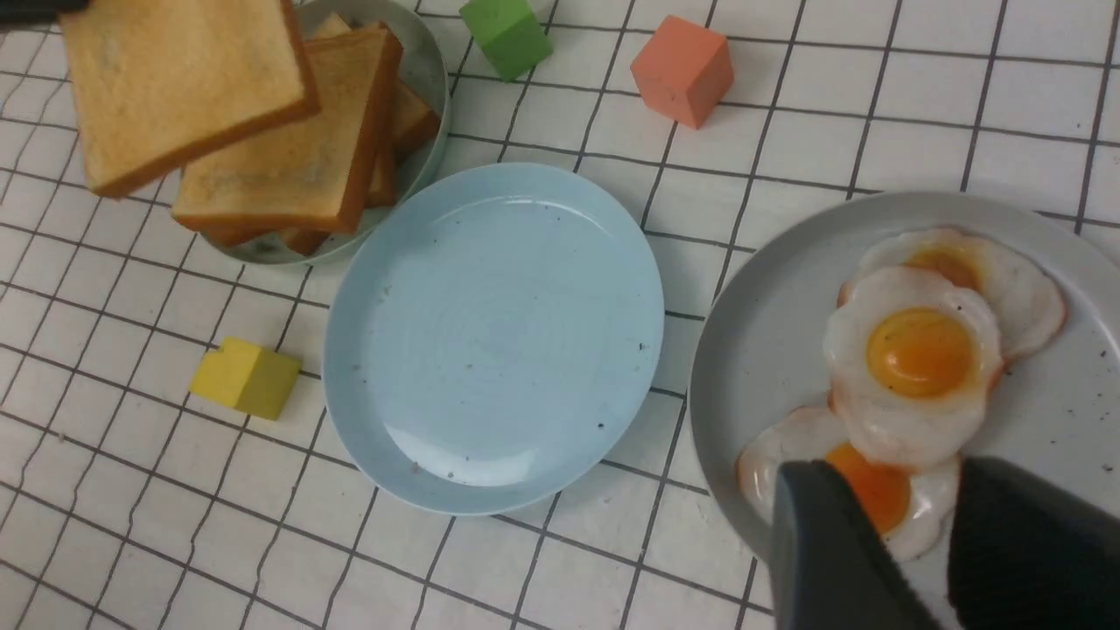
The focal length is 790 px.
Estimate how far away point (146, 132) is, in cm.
36.9
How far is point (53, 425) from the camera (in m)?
0.51
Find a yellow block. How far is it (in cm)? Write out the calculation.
Location: (247, 374)
Endpoints: (233, 409), (255, 346)
Size in pixels = √((255 − 233)² + (409 − 346)²) = 67 px
Real size ≈ 3.5 cm
Depth = focal length × real size / size in pixels = 790 × 3.5 / 67 = 41.3 cm
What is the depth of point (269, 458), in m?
0.45
